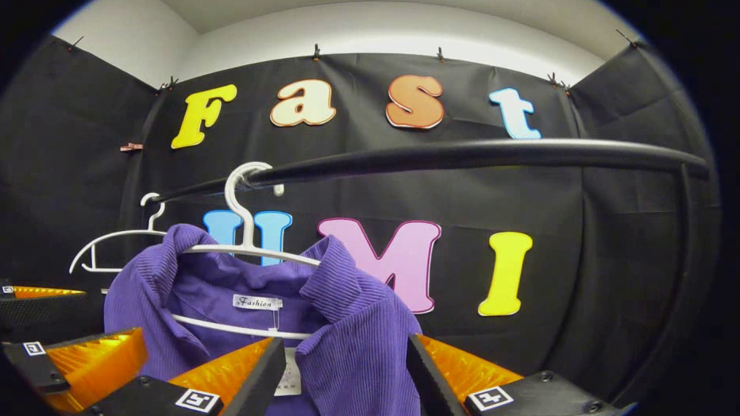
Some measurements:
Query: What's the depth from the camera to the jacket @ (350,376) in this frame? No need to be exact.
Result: Approximately 22 cm.
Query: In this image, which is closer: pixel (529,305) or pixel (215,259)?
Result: Pixel (215,259).
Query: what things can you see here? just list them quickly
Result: there's a purple garment, white hangers, a black rail, colorful letters, a black backdrop with clips and some orange and black gripper fingers.
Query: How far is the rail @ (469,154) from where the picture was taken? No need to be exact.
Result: Approximately 14 cm.
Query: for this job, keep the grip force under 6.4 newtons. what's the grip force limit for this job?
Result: the grip force should stay under 6.4 newtons.
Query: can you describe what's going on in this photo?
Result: a purple ribbed garment with a collar is on a white hanger in front of a black rail, with another white hanger to its left. behind them is a black cloth backdrop with big colorful letters on it. orange and black gripper fingers poke in along the bottom.
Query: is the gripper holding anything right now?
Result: nothing clearly gripped, its fingers look open
